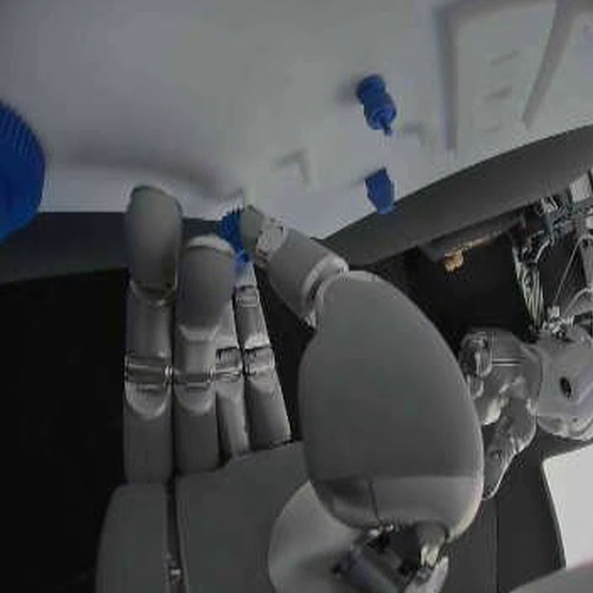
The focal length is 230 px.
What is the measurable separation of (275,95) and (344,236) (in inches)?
9.96

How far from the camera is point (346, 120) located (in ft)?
0.33

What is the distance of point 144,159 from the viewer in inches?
3.23

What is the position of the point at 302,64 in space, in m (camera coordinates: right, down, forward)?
(0.003, -0.069, 0.068)

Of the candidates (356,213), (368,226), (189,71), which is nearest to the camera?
(189,71)

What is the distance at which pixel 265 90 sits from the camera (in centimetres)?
7.5

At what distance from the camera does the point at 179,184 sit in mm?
108

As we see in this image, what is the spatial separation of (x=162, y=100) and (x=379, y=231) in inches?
13.25

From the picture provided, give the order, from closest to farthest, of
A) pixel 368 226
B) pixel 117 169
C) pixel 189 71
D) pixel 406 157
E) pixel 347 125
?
1. pixel 189 71
2. pixel 117 169
3. pixel 347 125
4. pixel 406 157
5. pixel 368 226

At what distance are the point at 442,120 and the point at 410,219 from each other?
236 millimetres

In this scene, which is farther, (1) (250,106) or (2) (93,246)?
(2) (93,246)

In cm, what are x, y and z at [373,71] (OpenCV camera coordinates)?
(3.2, -7.6, 7.6)

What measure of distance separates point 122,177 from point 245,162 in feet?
0.21

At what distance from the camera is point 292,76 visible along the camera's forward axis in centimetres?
7.2

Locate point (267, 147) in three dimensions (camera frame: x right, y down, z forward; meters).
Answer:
(-0.015, -0.061, 0.107)

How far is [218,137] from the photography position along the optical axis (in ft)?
0.29

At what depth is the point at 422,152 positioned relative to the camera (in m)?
0.14

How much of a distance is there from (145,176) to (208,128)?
3.8cm

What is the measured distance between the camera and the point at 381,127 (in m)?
0.08

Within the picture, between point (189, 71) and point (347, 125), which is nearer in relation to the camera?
point (189, 71)

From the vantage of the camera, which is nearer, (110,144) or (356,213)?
(110,144)

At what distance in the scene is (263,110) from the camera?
0.277ft

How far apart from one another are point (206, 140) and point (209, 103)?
18 mm
